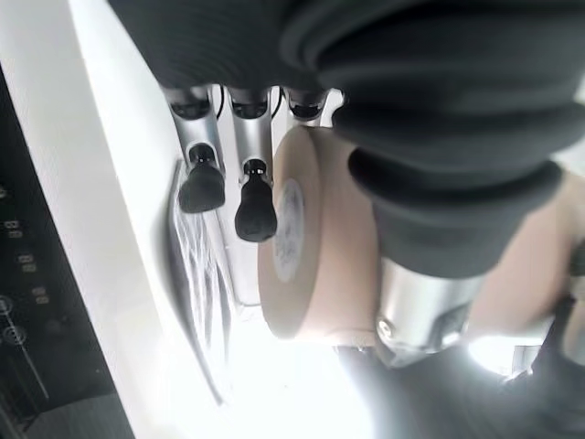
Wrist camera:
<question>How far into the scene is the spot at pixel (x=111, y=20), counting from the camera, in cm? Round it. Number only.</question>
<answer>20</answer>
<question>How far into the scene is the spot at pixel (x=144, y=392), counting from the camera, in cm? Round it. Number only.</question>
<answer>20</answer>
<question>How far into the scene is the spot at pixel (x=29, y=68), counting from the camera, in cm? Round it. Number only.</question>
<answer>14</answer>
